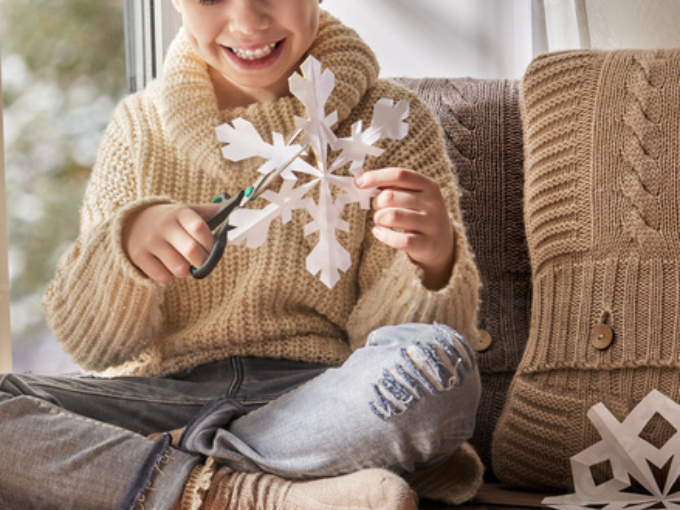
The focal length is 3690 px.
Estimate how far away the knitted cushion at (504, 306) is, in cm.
340.1
